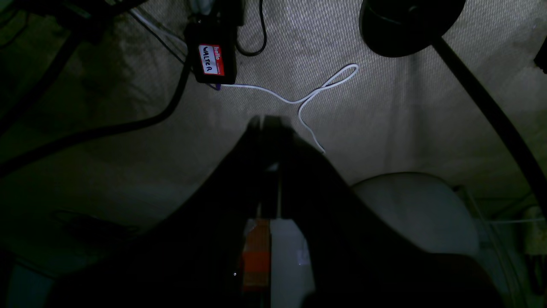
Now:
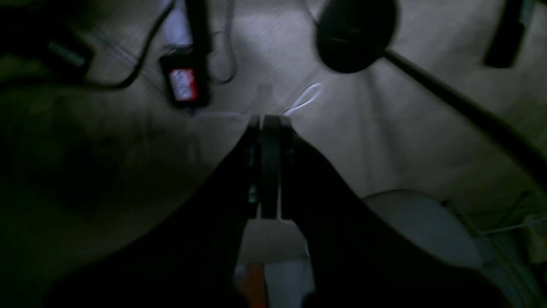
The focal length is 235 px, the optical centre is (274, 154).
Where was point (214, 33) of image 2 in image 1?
[246, 1]
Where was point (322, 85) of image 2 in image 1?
[358, 67]
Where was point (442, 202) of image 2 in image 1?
[454, 188]
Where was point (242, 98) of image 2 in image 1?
[269, 72]
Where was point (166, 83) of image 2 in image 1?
[190, 54]
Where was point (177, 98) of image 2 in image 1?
[203, 72]
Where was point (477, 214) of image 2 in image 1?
[486, 199]
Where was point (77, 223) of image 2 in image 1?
[102, 171]
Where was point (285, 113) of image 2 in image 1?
[313, 91]
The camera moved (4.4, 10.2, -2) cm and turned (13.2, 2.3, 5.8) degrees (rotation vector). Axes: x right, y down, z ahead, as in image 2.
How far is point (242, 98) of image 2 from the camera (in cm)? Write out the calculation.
In image 1: (269, 72)
Lens distortion: small
Without the rotation = (269, 72) rotated by (-13.2, -2.3, -5.8) degrees = (255, 130)
Disparity in y = 130 - 98 = 32 px
Pixels from centre = 130 - 154 = -24 px
Depth = (focal length · move down - pixels from centre · move ahead) / disparity = (235 · 10.2 - (-24) · (-2)) / 32 = (2397 - 48) / 32 = 2349 / 32 = 73.4 cm
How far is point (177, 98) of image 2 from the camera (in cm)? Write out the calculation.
In image 1: (203, 72)
Lens distortion: small
Without the rotation = (203, 72) rotated by (-13.2, -2.3, -5.8) degrees = (191, 136)
Disparity in y = 136 - 98 = 38 px
Pixels from centre = 136 - 154 = -18 px
Depth = (focal length · move down - pixels from centre · move ahead) / disparity = (235 · 10.2 - (-18) · (-2)) / 38 = (2397 - 36) / 38 = 2361 / 38 = 62.1 cm
